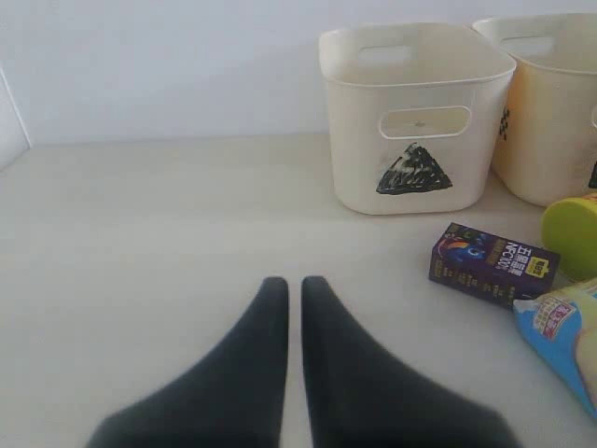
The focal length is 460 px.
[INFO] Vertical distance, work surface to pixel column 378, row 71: 86 mm.
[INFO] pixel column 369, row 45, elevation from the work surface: 124 mm.
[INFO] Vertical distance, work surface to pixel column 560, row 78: 137 mm.
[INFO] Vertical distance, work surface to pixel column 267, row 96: 58 mm.
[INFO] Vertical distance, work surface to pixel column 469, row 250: 35 mm.
